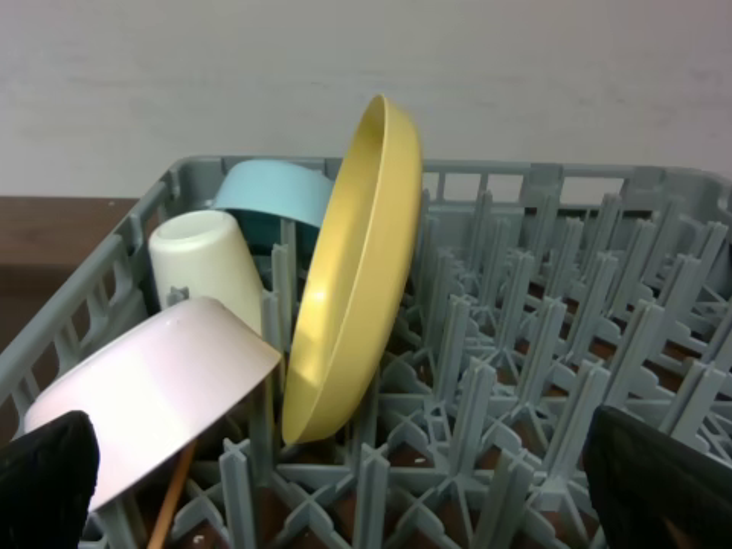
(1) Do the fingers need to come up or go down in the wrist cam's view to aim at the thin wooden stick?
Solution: down
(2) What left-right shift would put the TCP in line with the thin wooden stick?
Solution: left: 80 millimeters
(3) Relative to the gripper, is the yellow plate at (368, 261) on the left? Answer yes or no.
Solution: no
